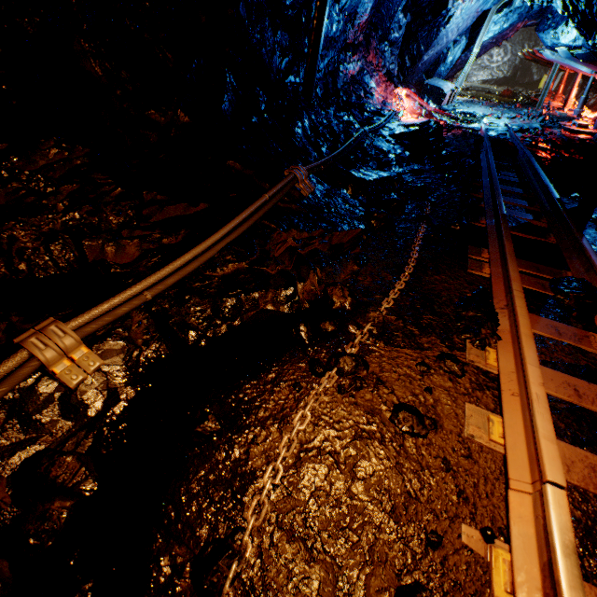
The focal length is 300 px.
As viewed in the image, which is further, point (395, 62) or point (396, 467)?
point (395, 62)

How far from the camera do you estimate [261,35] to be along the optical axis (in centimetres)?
474

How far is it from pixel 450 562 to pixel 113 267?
266cm

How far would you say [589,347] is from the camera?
7.95 feet

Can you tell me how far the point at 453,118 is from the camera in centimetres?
1115

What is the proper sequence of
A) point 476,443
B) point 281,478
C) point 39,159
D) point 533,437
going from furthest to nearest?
point 39,159 → point 476,443 → point 533,437 → point 281,478

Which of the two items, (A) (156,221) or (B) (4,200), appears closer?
(B) (4,200)

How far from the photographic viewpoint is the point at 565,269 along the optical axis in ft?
11.2

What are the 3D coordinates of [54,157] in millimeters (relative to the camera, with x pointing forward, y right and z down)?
(2361, -1930, -1118)

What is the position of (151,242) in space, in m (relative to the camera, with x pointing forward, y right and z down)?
(2.54, -1.25, -0.48)

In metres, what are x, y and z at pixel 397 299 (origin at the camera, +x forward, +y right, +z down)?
(2.70, 0.90, 0.01)

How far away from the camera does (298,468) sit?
1.55m

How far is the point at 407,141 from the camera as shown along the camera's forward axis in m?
6.78

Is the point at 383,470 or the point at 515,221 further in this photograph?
the point at 515,221

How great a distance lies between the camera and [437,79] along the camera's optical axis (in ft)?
45.1

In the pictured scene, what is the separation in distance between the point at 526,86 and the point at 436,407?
34849 millimetres

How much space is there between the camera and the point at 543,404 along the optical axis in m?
1.67

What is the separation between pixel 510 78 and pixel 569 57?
19.6 metres

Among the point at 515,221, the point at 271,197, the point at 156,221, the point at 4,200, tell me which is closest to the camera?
the point at 4,200

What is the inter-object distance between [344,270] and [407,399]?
1388mm

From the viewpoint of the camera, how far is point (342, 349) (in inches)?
87.1

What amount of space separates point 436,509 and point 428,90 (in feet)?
53.7

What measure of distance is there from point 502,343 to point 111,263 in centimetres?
302
